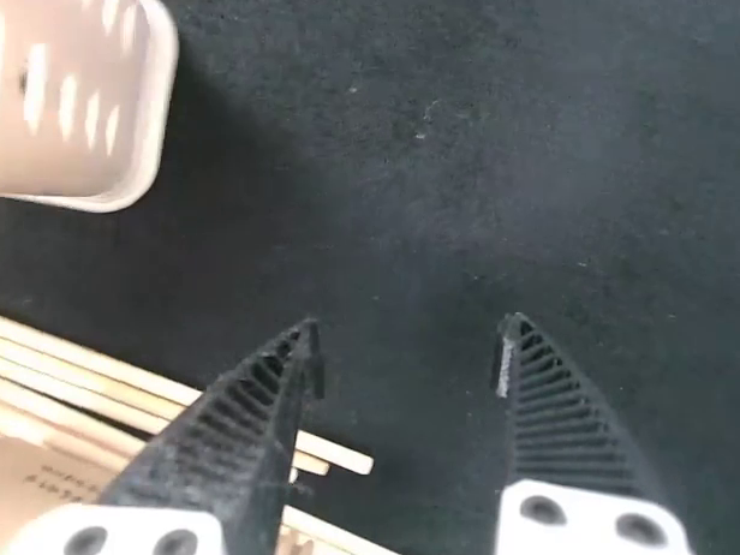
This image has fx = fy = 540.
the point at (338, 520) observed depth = 7 inches
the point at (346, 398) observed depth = 7 inches
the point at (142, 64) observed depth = 7 inches
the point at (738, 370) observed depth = 7 inches
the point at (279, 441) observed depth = 4 inches
